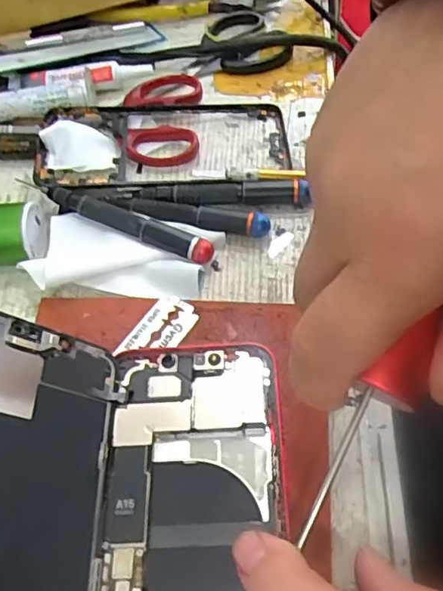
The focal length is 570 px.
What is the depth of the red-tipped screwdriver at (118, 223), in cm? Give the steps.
Edges: (37, 188), (215, 255)
Physical size across the line of sight ≈ 10.9 cm
Apparent size = √((215 − 37)² + (255 − 188)²) = 190 px
Distance from the camera = focal length × physical size / apparent size = 570 × 10.9 / 190 = 32.7 cm
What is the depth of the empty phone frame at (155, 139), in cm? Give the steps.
Edges: (46, 124), (282, 116)
Physical size across the line of sight ≈ 15.1 cm
Apparent size = √((282 − 46)² + (124 − 116)²) = 236 px
Distance from the camera = focal length × physical size / apparent size = 570 × 15.1 / 236 = 36.5 cm
